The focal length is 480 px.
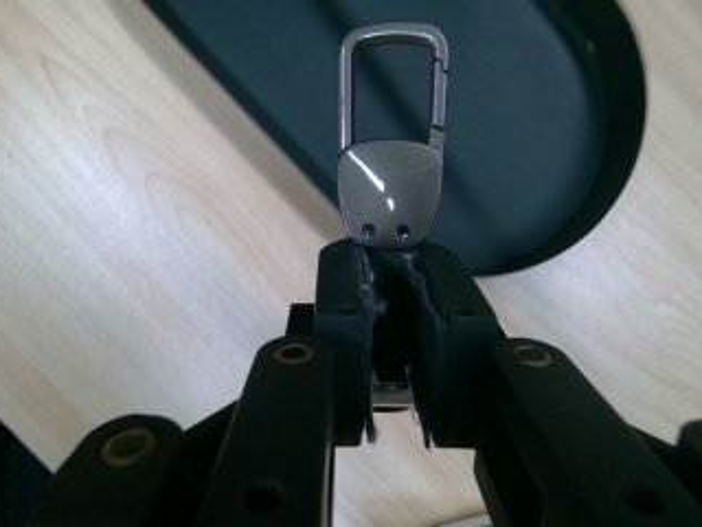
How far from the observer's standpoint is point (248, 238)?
9.26 inches

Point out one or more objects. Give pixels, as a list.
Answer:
- silver metal carabiner key clip [391,132]

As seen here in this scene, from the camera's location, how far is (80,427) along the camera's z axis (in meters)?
0.235

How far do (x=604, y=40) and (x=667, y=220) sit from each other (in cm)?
9.7

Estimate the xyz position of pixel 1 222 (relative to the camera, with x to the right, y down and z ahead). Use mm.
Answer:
(-171, -20, 229)

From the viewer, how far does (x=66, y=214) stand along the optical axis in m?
0.230

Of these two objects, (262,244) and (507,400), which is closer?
(507,400)

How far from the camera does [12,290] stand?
0.231 meters

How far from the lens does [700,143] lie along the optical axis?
0.806 feet

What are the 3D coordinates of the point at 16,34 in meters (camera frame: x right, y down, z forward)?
(-0.160, -0.110, 0.225)

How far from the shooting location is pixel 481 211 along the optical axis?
23.8cm

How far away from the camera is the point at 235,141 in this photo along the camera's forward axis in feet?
0.762

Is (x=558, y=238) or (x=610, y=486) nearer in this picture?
(x=610, y=486)

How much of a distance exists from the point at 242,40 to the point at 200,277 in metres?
0.117

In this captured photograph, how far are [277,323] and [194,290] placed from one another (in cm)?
4.4

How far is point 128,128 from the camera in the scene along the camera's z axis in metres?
0.229

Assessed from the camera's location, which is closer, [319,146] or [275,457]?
[275,457]

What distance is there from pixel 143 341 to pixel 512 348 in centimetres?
20.6
